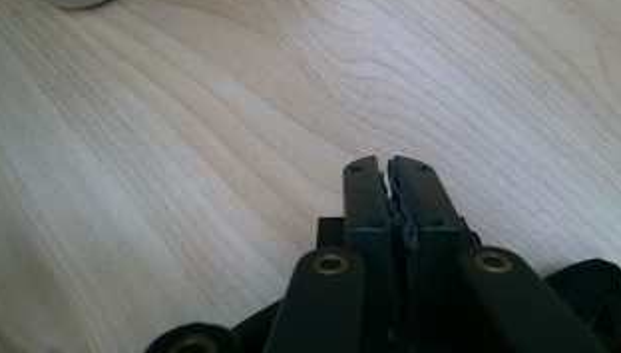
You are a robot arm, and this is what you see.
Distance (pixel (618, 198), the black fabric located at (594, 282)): 4.1 centimeters
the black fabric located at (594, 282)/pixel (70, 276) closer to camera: the black fabric located at (594, 282)
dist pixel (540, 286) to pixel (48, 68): 20.5 centimeters
